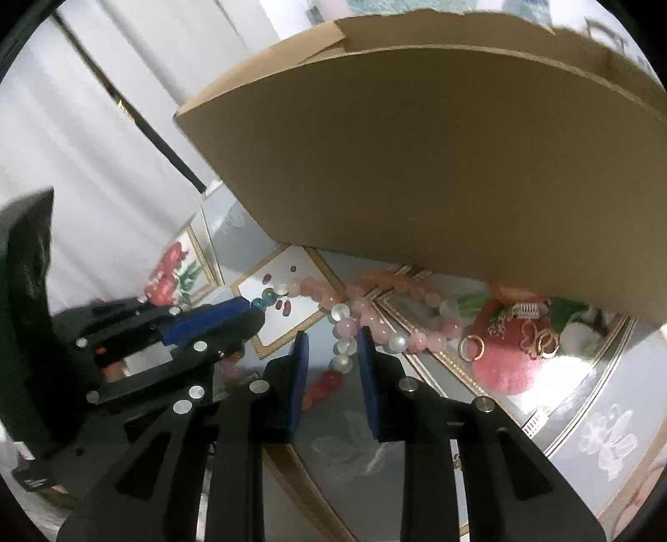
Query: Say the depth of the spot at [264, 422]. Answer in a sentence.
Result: The distance from the camera to the spot at [264, 422] is 2.7 inches.
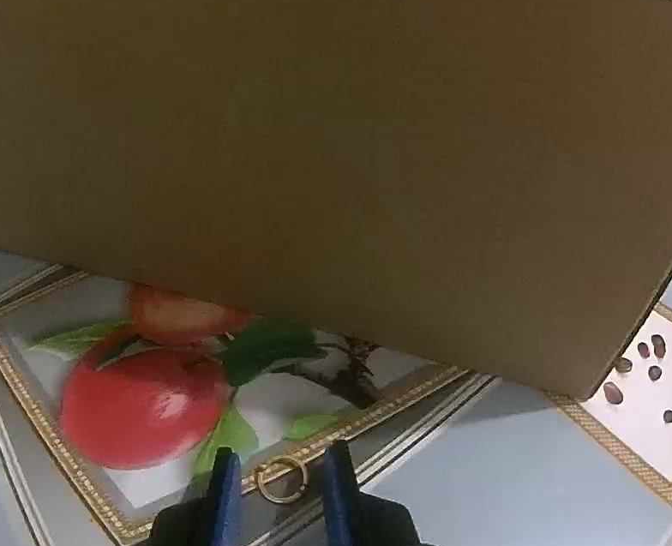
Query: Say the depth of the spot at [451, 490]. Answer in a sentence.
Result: The distance from the camera to the spot at [451, 490] is 4.9 inches.
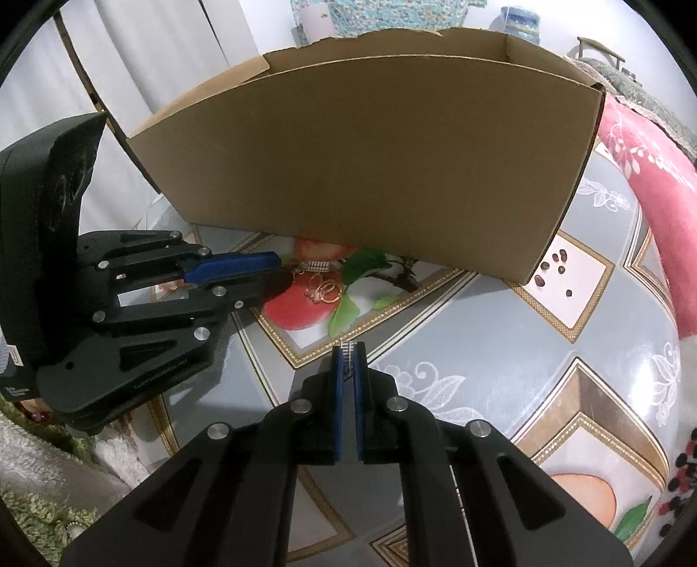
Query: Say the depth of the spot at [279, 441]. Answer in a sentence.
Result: The distance from the camera to the spot at [279, 441] is 2.5 inches.
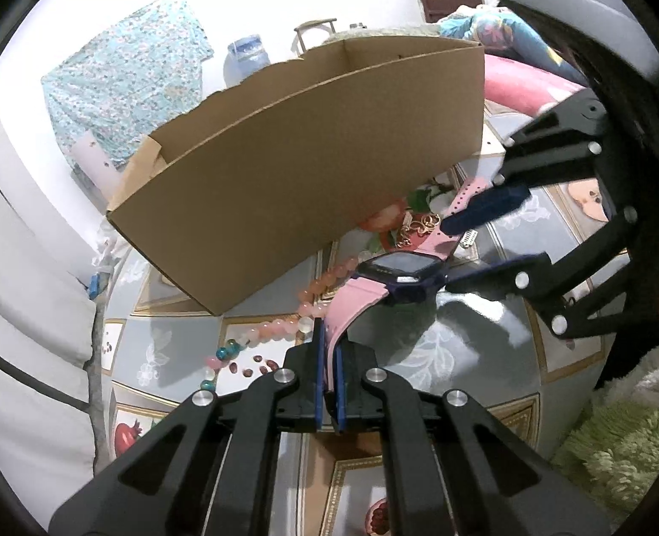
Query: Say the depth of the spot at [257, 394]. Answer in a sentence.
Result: The distance from the camera to the spot at [257, 394] is 2.6 inches.
